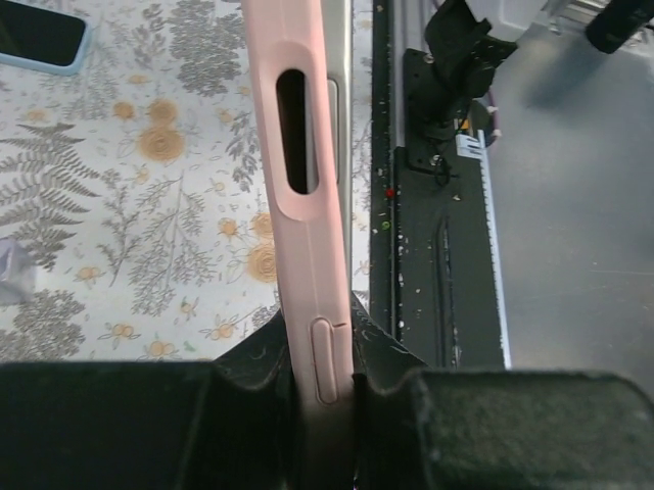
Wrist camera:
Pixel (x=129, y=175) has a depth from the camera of 39.8 cm.
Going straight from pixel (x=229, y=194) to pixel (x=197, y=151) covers 6.1 cm.
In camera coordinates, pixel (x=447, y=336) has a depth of 42.1 cm.
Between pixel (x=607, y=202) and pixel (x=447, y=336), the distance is 34.4 cm.
